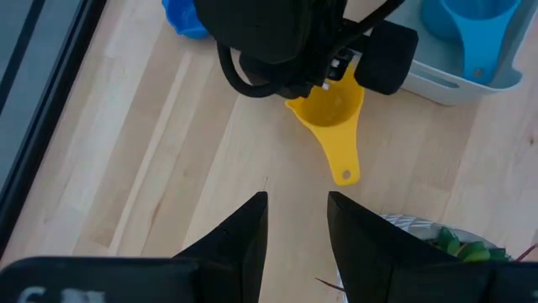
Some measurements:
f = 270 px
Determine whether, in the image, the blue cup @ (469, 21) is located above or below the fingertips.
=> Above.
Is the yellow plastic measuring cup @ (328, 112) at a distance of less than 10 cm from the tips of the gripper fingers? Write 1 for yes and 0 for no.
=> 0
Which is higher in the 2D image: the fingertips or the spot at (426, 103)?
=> The spot at (426, 103).
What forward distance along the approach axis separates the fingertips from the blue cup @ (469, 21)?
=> ~20.9 cm.
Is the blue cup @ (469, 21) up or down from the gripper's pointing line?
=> Up.
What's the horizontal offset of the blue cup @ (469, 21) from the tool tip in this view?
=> Right: 19.2 cm.
